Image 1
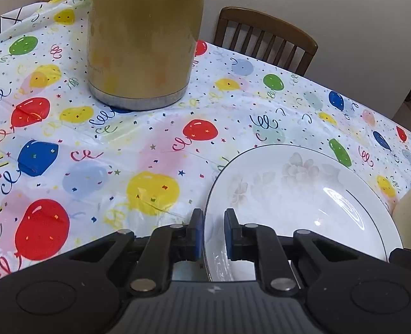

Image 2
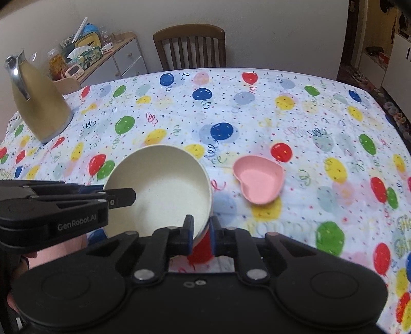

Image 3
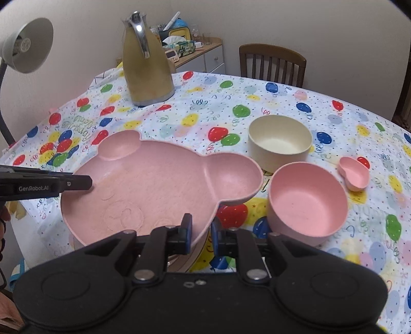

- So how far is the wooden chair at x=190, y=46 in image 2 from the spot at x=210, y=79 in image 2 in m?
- They're about 0.732 meters apart.
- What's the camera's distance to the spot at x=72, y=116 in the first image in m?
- Its depth is about 0.227 meters.
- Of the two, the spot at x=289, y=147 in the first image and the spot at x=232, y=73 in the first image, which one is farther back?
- The spot at x=232, y=73 in the first image lies farther out.
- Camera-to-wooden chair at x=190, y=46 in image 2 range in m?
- Somewhere near 0.939 meters.
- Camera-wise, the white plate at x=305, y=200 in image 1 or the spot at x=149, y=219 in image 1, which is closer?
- I'd say the spot at x=149, y=219 in image 1.
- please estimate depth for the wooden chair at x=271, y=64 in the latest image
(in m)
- I'd estimate 1.010 meters.
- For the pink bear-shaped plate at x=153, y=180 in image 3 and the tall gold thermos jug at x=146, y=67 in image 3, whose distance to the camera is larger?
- The tall gold thermos jug, by depth.
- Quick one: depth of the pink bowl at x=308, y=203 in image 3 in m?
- Estimated at 0.256 meters.
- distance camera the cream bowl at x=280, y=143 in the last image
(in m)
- About 0.346 meters.
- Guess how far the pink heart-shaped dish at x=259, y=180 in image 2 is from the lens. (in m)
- Around 0.261 meters.
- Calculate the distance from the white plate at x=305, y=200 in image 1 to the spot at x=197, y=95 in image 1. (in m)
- Close to 0.199 meters.
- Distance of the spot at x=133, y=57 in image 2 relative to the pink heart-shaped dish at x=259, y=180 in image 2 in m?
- Roughly 1.082 meters in a straight line.
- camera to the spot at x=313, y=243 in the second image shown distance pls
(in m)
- Roughly 0.199 meters.
